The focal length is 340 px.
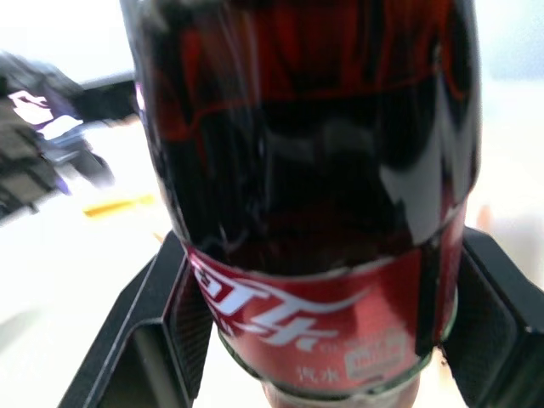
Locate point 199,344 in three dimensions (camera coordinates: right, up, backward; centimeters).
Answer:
(-1.3, -2.8, -6.6)

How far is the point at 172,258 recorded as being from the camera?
2.62 inches

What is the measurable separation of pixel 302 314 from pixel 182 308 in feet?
0.073

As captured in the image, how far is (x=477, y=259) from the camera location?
0.065m

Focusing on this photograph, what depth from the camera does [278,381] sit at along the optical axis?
6.2 centimetres

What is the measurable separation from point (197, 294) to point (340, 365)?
3.0 cm

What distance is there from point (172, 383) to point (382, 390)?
3.8 centimetres

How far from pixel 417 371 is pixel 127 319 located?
0.054 metres

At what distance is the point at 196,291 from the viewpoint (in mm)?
66

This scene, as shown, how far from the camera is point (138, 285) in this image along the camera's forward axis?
62mm

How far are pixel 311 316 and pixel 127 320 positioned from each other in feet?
0.101

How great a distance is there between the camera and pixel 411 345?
0.192 ft

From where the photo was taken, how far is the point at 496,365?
0.187 ft

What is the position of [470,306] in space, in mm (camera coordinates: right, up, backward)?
(39, -20, -63)

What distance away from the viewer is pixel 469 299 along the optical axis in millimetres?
64

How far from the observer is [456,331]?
0.218ft

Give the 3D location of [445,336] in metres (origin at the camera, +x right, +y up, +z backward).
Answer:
(0.035, -0.026, -0.065)
